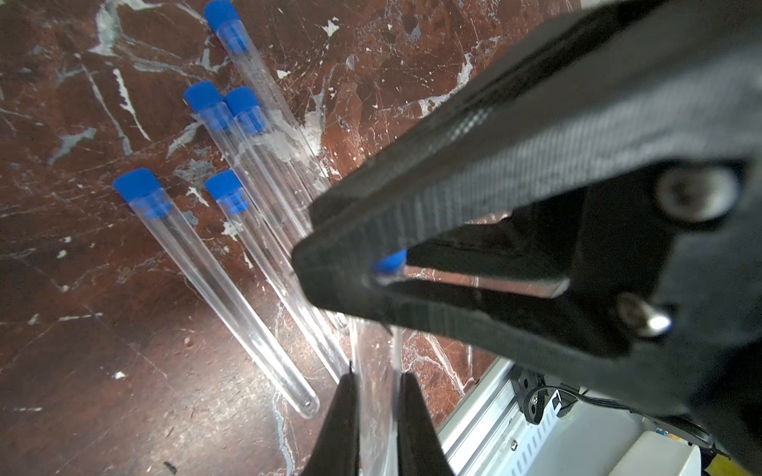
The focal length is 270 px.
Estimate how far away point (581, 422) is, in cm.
38.1
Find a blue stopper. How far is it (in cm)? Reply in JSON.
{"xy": [223, 185], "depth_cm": 13.9}
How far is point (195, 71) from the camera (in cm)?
14.4
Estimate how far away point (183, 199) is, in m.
0.142
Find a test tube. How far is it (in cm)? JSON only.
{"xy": [139, 187], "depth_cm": 12.2}
